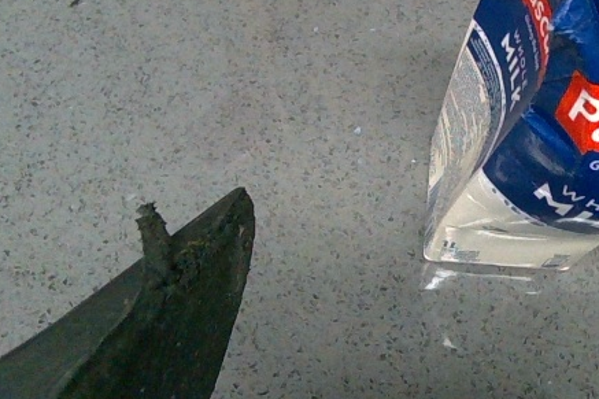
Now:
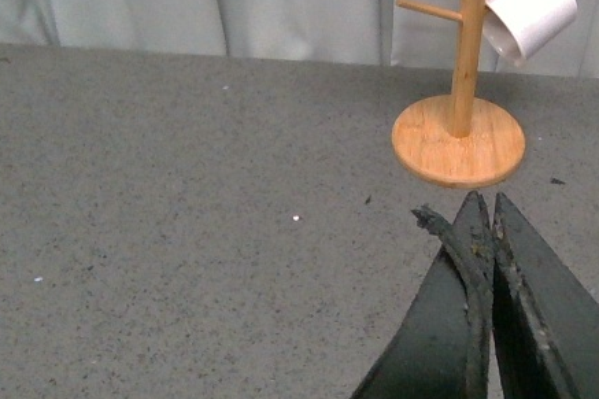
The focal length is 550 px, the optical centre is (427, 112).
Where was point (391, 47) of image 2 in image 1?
out of view
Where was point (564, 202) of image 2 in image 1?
[359, 8]
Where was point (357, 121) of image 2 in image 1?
out of view
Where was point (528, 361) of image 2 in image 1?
on the gripper
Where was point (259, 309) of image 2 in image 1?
out of view
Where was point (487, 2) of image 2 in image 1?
out of view
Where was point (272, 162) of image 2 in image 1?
out of view
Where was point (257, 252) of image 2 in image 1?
out of view
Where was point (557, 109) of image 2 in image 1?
out of view
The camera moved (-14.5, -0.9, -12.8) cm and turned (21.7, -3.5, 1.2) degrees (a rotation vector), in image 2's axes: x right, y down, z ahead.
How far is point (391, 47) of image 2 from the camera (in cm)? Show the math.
Match in image 1: out of view, so can't triangulate
Depth by eye ≈ 65.1 cm
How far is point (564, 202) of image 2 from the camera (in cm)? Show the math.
Match in image 1: (359, 8)
Lens distortion: small
With the camera's turn undone = (359, 8) rotated by (-21.7, 3.5, -1.2) degrees = (393, 220)
Shift in x = 393 - 564 = -171 px
Pixels from centre = 393 - 427 = -34 px
Depth = (focal length * move right - pixels from centre * move ahead) / shift = (550 * (-14.5) - (-34) * (-12.8)) / (-171) = (-7975 - 435.2) / (-171) = -8410.2 / (-171) = 49.2 cm
